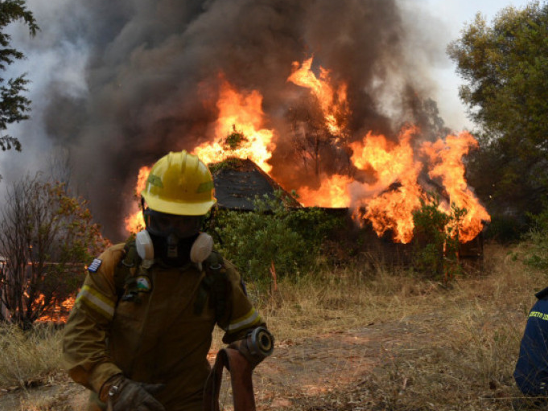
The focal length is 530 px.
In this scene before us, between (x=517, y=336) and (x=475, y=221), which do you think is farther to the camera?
(x=475, y=221)

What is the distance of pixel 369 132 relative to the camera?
17936 mm

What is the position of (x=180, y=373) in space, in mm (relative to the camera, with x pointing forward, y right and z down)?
(2567, -438, 794)

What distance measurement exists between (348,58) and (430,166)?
7.67 metres

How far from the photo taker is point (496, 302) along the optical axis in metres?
8.34

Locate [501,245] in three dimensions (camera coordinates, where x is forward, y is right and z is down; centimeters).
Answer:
(2157, 947, 167)

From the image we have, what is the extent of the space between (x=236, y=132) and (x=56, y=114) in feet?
35.3

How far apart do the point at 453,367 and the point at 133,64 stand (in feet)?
69.8

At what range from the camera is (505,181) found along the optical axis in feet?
72.4

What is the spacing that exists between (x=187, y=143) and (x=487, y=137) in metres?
14.0

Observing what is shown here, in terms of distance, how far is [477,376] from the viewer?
186 inches

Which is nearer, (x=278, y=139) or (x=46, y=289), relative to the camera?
(x=46, y=289)

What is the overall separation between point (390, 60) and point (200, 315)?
20.0 meters

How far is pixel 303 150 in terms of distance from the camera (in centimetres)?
2078

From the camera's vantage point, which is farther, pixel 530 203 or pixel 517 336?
pixel 530 203

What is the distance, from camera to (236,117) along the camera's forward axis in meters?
19.7

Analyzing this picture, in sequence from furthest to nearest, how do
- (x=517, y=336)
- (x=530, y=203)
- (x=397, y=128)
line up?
(x=530, y=203)
(x=397, y=128)
(x=517, y=336)

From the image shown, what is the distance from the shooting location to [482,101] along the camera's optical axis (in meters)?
25.6

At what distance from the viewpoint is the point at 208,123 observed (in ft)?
65.2

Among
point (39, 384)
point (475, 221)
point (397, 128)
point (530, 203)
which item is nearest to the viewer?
point (39, 384)

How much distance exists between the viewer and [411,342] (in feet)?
21.3

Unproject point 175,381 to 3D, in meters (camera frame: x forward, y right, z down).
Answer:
(2.55, -0.46, 0.83)

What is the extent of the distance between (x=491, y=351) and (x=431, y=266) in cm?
783
